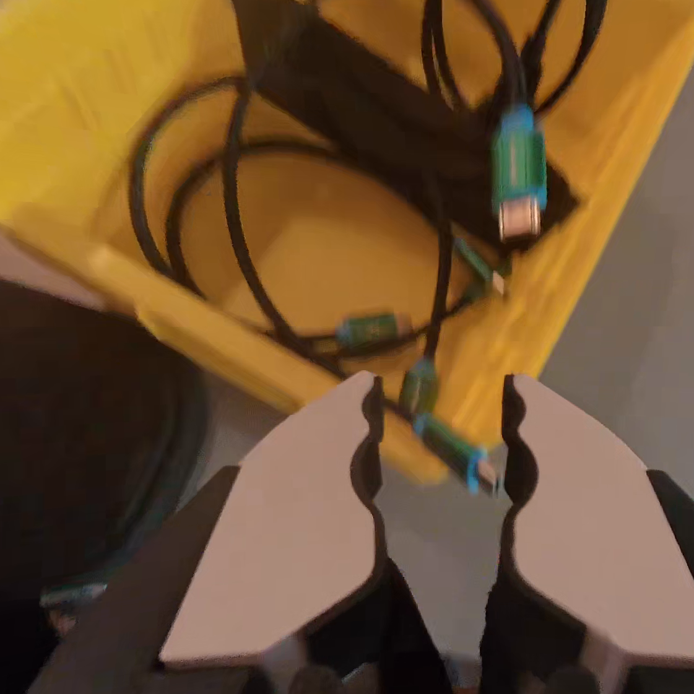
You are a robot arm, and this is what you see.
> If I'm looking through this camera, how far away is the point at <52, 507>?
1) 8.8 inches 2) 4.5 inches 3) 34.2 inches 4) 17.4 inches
1
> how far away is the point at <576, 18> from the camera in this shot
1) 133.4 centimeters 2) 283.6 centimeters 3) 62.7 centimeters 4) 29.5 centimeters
4
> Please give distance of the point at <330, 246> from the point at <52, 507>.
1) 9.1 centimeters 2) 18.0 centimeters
2
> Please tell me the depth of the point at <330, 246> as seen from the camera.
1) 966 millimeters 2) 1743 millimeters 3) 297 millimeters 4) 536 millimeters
3
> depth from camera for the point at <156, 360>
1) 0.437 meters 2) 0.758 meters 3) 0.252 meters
3
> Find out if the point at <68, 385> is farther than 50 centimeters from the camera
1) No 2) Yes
1
